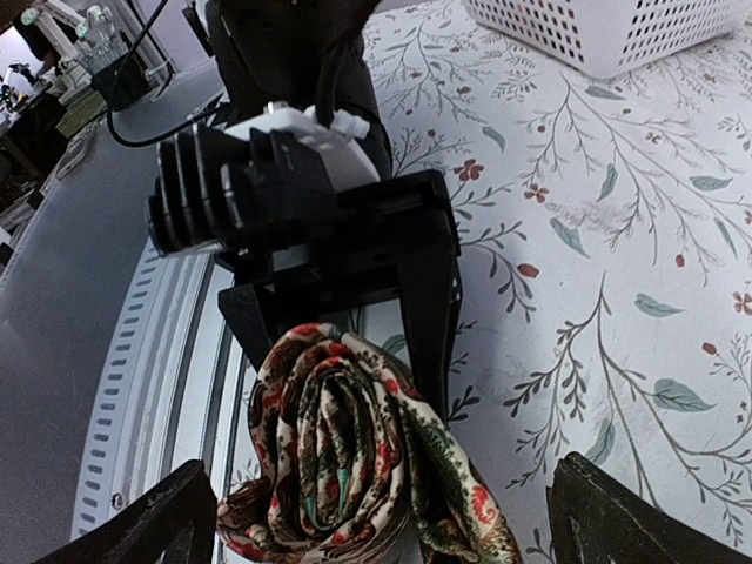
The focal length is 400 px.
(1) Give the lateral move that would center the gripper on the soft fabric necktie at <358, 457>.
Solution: 0.7 cm to the left
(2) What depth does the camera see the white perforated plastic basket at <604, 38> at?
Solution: 21.4 cm
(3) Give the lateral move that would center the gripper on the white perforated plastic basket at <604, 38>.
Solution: 15.8 cm to the right
